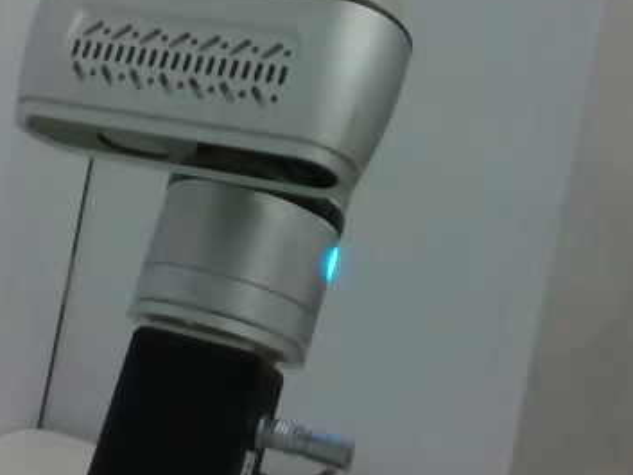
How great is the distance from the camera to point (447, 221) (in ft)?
2.956

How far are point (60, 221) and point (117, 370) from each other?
0.136 m

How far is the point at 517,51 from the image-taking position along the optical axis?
893 mm

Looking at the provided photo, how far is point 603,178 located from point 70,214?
1139mm

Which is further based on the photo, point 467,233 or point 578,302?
point 578,302

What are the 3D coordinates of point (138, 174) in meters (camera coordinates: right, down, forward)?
(-0.150, -0.053, 0.916)

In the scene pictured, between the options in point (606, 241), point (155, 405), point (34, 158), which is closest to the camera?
point (155, 405)

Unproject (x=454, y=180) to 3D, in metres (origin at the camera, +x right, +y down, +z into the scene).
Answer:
(0.112, -0.047, 0.900)

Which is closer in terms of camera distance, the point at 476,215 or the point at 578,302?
the point at 476,215

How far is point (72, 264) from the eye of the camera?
0.921 meters

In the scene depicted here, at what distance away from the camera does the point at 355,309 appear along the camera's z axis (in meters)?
0.906

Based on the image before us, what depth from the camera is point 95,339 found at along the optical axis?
92.0 cm

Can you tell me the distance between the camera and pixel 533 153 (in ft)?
2.937

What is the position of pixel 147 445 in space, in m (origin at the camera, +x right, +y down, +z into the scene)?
(-0.052, 0.064, 0.334)

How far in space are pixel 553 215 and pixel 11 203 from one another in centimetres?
42.9

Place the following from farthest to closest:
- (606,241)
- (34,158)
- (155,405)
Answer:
(606,241), (34,158), (155,405)

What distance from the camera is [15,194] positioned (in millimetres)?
813

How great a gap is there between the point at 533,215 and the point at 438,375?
15.1 cm

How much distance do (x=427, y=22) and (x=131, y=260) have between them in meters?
0.316

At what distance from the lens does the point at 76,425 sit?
92.1 centimetres

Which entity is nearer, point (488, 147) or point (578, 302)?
point (488, 147)

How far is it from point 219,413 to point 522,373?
1.997 feet

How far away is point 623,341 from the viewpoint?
1.823 meters
